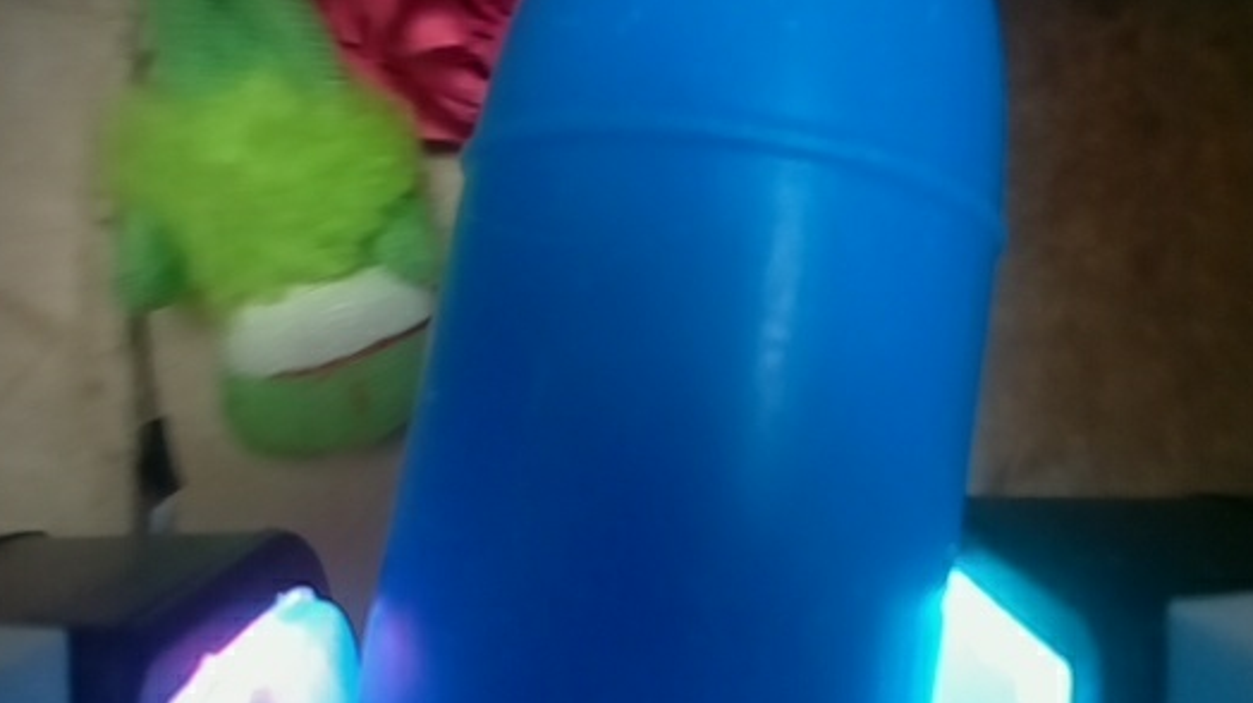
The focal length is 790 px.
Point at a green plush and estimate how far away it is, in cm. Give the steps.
Location: (271, 230)
Opposite edges: (232, 430), (314, 7)
Span in the image = √((314 - 232)² + (430 - 7)²) = 431 px
Physical span ≈ 6.3 cm
Distance from the camera = focal length · physical span / span in the image = 790 · 6.3 / 431 = 11.5 cm
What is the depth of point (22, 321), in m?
0.127
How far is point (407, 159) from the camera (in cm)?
11.5
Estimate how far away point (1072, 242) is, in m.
0.150
